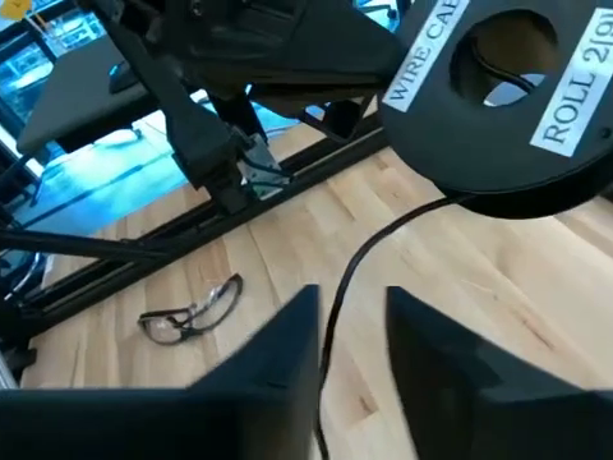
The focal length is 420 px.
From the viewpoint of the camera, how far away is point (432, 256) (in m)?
0.457

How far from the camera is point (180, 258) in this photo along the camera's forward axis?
0.610m

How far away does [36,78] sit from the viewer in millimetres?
2709

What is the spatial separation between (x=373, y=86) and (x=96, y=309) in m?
0.597

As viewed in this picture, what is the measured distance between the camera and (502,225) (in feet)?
1.481

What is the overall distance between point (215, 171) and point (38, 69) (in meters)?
2.851

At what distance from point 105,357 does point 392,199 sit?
420 millimetres

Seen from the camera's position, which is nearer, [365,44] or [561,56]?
[561,56]

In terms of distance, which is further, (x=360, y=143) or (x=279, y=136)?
(x=279, y=136)

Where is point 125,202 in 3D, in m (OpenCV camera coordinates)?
(-1.043, -0.159, 2.400)

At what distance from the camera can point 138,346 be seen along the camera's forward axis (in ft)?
1.697

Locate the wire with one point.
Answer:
(349, 276)

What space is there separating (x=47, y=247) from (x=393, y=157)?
1.586 ft

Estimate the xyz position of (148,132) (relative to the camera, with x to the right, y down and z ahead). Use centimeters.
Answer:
(-113.9, -70.7, 300.0)

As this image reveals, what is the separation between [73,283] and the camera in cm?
63.5

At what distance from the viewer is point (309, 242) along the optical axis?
54.0cm

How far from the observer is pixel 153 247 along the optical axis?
59.9 centimetres

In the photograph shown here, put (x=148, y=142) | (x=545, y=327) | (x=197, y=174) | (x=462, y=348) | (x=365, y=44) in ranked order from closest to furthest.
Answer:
(x=462, y=348) < (x=365, y=44) < (x=545, y=327) < (x=197, y=174) < (x=148, y=142)
